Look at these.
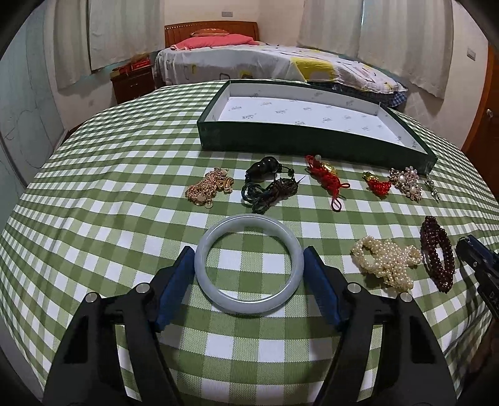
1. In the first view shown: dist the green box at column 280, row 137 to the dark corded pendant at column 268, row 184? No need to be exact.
approximately 6 centimeters
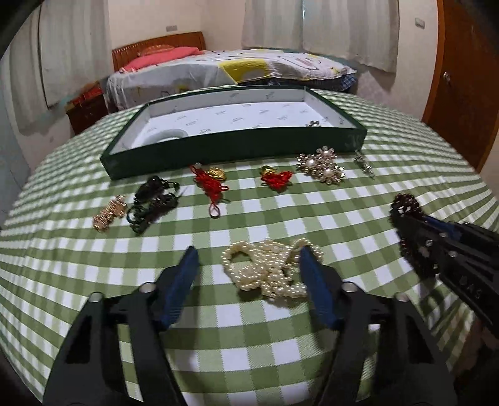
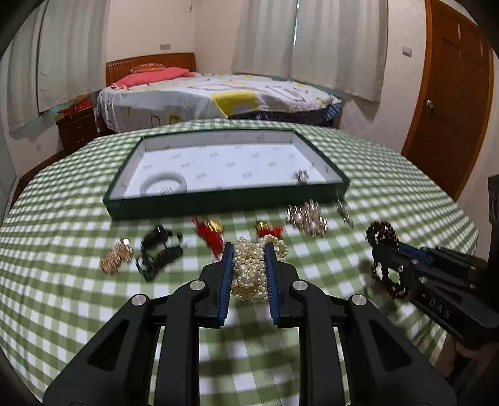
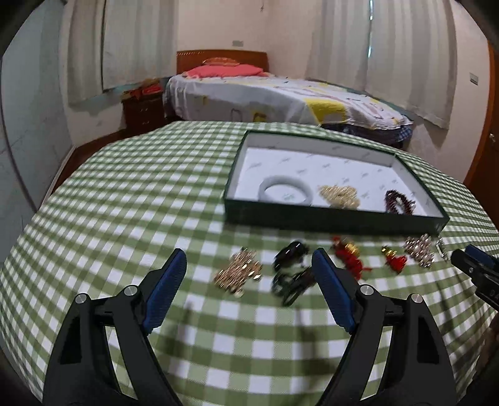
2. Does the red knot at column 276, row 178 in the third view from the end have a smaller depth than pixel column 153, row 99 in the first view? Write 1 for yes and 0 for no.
1
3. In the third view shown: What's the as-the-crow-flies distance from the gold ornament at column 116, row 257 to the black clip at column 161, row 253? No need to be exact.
approximately 5 centimeters
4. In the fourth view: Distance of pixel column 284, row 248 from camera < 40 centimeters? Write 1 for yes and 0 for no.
1
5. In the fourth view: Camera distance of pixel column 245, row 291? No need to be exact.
approximately 15 centimeters
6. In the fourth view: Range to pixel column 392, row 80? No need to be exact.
approximately 108 centimeters
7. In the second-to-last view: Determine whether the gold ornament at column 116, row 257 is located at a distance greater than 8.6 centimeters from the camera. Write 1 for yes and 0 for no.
1
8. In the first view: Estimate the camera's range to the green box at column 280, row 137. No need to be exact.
approximately 19 centimeters
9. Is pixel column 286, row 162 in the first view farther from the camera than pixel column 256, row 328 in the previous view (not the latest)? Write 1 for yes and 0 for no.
1
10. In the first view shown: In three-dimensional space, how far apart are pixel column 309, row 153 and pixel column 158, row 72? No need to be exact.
approximately 237 centimeters
